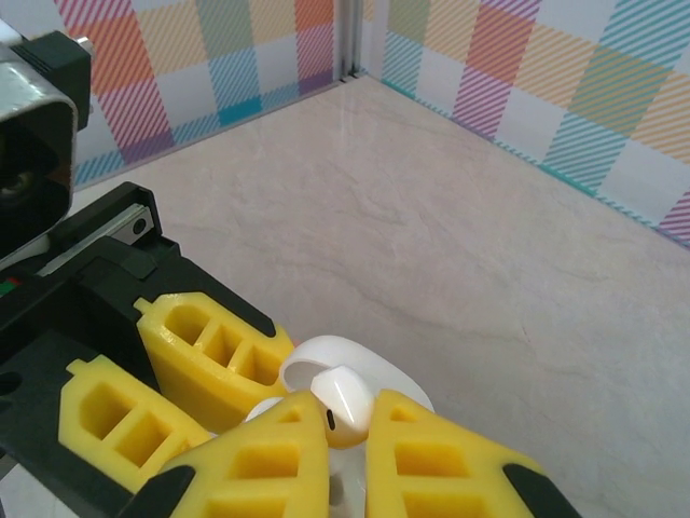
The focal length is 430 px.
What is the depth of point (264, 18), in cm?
68.4
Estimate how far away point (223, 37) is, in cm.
65.6
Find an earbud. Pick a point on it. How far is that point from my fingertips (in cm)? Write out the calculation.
Where the fingertips would meet: at (346, 420), depth ≈ 9.3 cm
Earbud: at (346, 398), depth ≈ 8.4 cm
Forward = object depth - fingertip depth = 8.4 - 9.3 = -0.9 cm
Right of the fingertips ≈ 0.0 cm
Down from the fingertips ≈ -0.8 cm
Distance = √(forward² + right² + down²) = √((-0.9)² + 0.0² + (-0.8)²) = 1.2 cm
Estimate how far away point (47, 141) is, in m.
0.077
